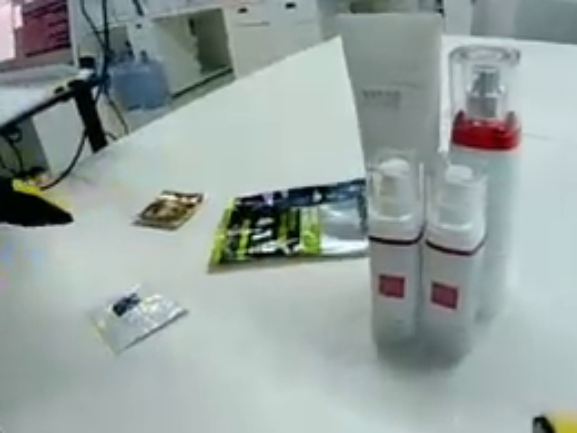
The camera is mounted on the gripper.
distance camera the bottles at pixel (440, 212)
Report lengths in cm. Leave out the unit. 21.9
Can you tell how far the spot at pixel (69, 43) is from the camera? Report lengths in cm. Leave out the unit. 59.7
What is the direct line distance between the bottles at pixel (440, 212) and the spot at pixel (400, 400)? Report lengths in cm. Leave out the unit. 11.0
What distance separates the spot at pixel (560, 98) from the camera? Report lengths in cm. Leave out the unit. 61.0
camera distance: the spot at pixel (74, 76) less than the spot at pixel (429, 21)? no
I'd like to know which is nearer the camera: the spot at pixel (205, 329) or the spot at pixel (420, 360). spot at pixel (420, 360)
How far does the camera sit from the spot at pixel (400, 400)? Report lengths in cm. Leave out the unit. 24.5
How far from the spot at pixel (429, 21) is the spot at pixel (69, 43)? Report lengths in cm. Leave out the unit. 56.5
